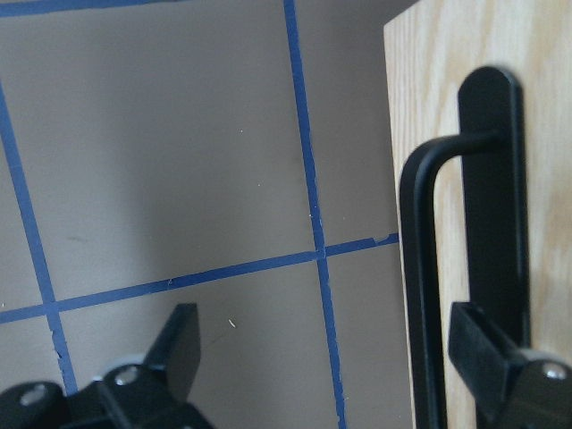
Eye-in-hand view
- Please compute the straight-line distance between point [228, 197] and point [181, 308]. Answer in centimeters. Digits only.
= 23.7
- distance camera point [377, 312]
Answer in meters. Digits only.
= 0.414
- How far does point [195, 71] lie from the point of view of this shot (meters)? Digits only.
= 0.347
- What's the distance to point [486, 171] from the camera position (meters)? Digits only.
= 0.184
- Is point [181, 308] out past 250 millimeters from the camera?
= Nope.
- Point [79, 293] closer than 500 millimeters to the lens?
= Yep.
